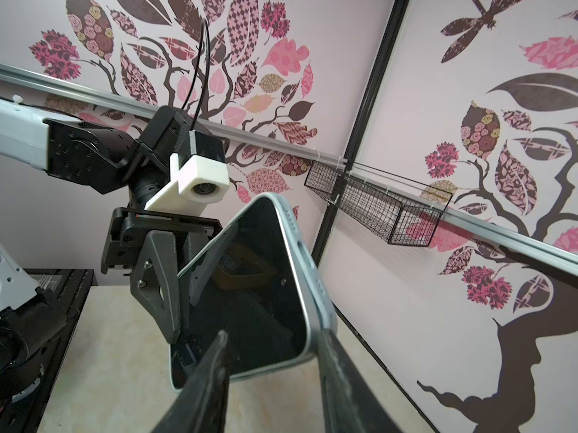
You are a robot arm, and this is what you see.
Would the surface at 24,319 be more than 200 millimeters from the camera in this shot?
[A] No [B] Yes
[B] Yes
What distance is there between the surface at 348,126 and the surface at 395,375?
[A] 1489 millimeters [B] 719 millimeters
[B] 719 millimeters
For this image, is the camera closer to the surface at 188,32 or not, when compared with the surface at 351,86?
[A] No [B] Yes
[B] Yes
Which is farther from the spot the photo was taken from, the surface at 99,148 or the surface at 395,375?
[A] the surface at 395,375 [B] the surface at 99,148
[A] the surface at 395,375
Which of the surface at 266,293 or the surface at 348,126 is the shorter distance from the camera?
[A] the surface at 266,293 [B] the surface at 348,126
[A] the surface at 266,293
